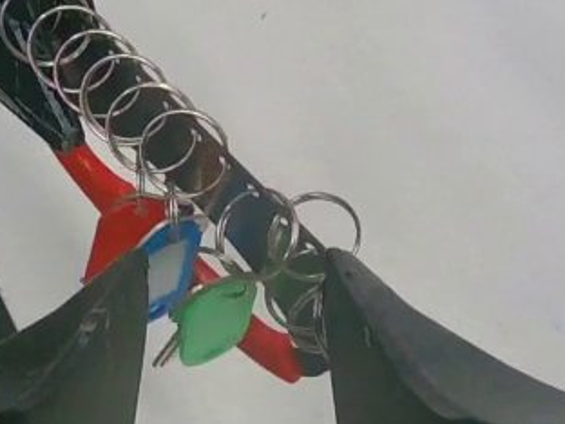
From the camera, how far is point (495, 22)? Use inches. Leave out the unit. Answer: 23.4
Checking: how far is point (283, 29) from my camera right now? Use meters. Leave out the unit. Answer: 0.562
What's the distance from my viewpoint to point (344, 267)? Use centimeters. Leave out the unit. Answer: 13.5
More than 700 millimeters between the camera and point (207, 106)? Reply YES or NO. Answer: NO
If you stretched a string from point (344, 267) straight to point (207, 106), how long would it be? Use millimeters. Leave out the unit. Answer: 399
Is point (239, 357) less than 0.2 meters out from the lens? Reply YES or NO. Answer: NO
